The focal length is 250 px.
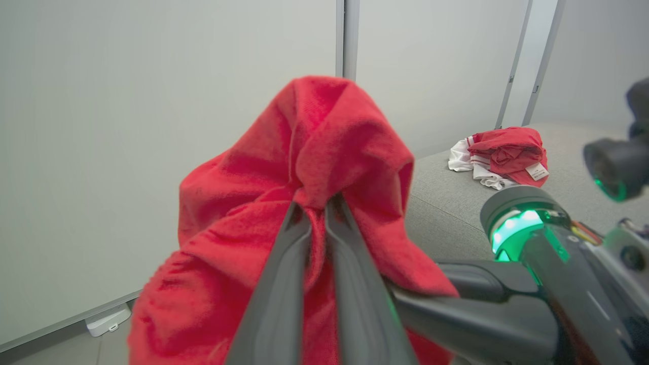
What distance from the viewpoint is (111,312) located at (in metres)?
0.610

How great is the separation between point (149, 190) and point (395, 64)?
2.637 ft

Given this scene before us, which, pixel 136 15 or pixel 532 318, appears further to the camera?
pixel 136 15

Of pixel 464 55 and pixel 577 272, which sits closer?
pixel 577 272

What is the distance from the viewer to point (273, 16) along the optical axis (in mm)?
567

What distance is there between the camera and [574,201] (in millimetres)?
424

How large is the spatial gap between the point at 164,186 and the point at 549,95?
1529 mm

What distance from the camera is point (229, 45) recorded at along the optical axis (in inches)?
21.29

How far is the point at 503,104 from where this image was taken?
1.355 metres

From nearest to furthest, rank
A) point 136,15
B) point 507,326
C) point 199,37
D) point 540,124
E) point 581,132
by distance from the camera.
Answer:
1. point 507,326
2. point 136,15
3. point 199,37
4. point 581,132
5. point 540,124

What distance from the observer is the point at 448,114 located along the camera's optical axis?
3.629 feet

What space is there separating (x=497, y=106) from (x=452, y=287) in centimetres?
159.0

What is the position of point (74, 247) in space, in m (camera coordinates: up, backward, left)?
(-0.154, -0.507, 0.540)

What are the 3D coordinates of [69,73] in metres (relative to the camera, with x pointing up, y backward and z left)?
(0.182, -0.412, 0.452)

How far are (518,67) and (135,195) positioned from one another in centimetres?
162.3

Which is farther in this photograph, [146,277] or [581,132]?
[581,132]

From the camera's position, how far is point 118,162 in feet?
1.650

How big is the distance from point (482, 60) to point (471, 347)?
1336mm

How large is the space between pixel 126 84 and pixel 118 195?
237 mm

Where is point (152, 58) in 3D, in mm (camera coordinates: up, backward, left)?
(231, -473, 338)

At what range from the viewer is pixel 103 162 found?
488mm

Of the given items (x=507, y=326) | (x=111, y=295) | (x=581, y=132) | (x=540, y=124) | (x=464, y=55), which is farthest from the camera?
(x=464, y=55)

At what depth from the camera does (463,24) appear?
3.044ft
